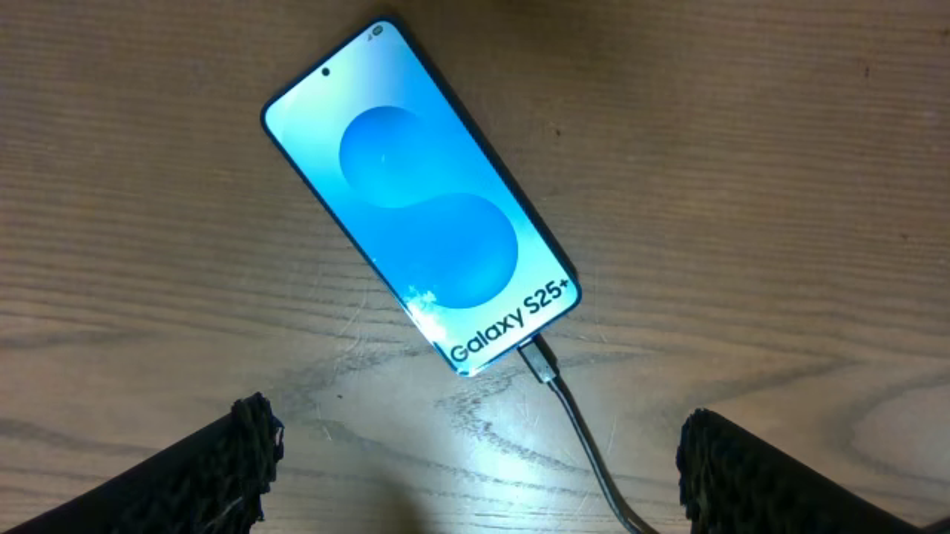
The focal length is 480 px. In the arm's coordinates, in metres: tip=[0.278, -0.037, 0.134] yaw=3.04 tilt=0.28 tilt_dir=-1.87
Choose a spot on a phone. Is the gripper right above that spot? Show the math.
Phone: at (423, 208)
Spot straight below the gripper: (460, 285)
Offset right in the image ~ -0.018 m
Offset up in the image ~ 0.036 m
Image right, in the arm's axes = (cos(yaw), sin(yaw)) = (cos(3.04), sin(3.04)) = (-0.995, 0.101)
Image up, in the arm's axes = (-sin(yaw), cos(yaw)) = (-0.101, -0.995)
Move = offset right * image right + offset up * image up = -0.018 * (-0.995, 0.101) + 0.036 * (-0.101, -0.995) = (0.014, -0.038) m
Goal = tip + move = (0.278, -0.037) + (0.014, -0.038) = (0.292, -0.075) m
Length of the move = sqrt(0.014**2 + (-0.038)**2) = 0.040 m
Lined up (within 0.02 m)? 0.040 >= 0.02, so no
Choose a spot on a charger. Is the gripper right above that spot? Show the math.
Charger: at (572, 423)
Spot straight below the gripper: (460, 285)
Offset right in the image ~ 0.059 m
Offset up in the image ~ -0.077 m
Image right, in the arm's axes = (cos(yaw), sin(yaw)) = (cos(3.04), sin(3.04)) = (-0.995, 0.101)
Image up, in the arm's axes = (-sin(yaw), cos(yaw)) = (-0.101, -0.995)
Move = offset right * image right + offset up * image up = 0.059 * (-0.995, 0.101) + (-0.077) * (-0.101, -0.995) = (-0.051, 0.083) m
Goal = tip + move = (0.278, -0.037) + (-0.051, 0.083) = (0.227, 0.046) m
Length of the move = sqrt((-0.051)**2 + 0.083**2) = 0.097 m
Lined up (within 0.02 m)? 0.097 >= 0.02, so no
